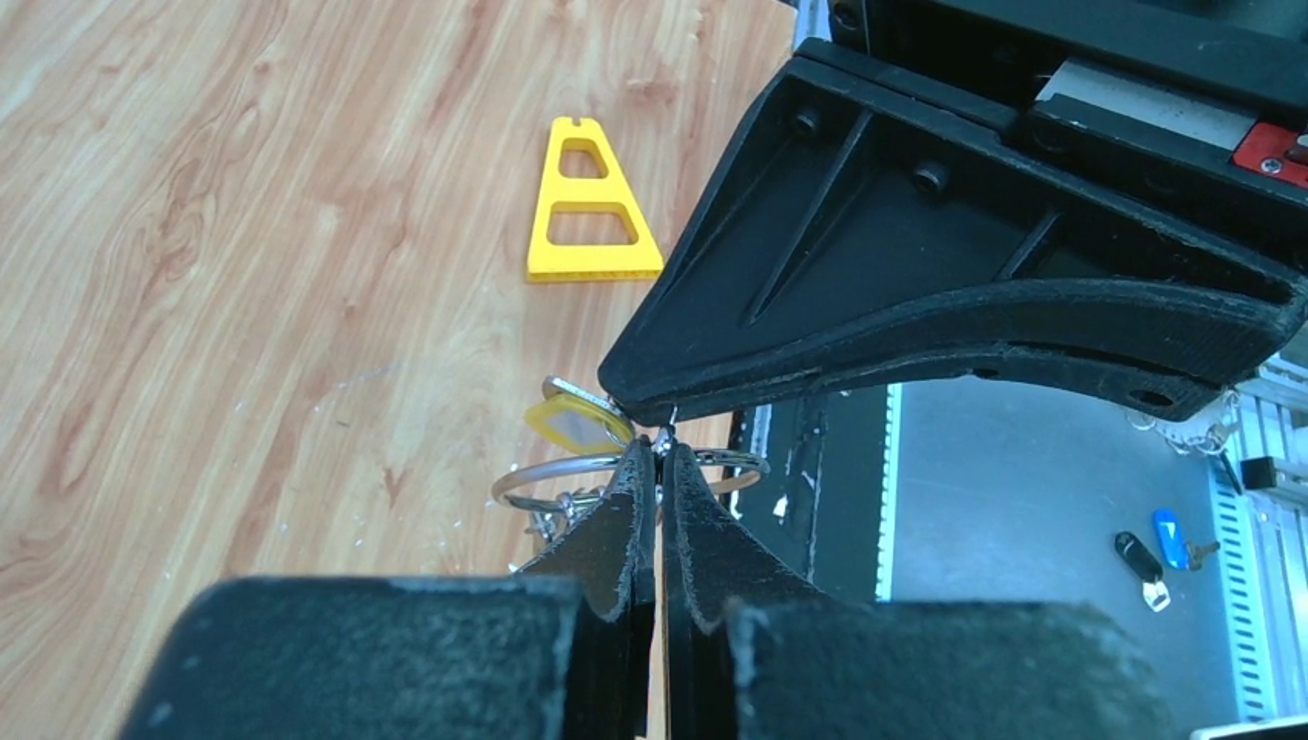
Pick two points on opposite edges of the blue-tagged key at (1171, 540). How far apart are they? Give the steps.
Actual size ~ 5.0 cm
Edges: (1162, 510), (1180, 569)
Apparent size = sqrt((1180 - 1162)**2 + (569 - 510)**2) = 62 px
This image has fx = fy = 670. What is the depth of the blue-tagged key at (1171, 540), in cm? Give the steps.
Distance from the camera = focal length * actual size / apparent size = 670 * 5.0 / 62 = 54.0 cm
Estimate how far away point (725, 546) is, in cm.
8.9
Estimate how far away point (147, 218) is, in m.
0.39
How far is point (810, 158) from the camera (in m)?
0.14
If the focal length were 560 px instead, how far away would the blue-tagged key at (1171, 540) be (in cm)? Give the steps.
Distance from the camera = focal length * actual size / apparent size = 560 * 5.0 / 62 = 45.2 cm
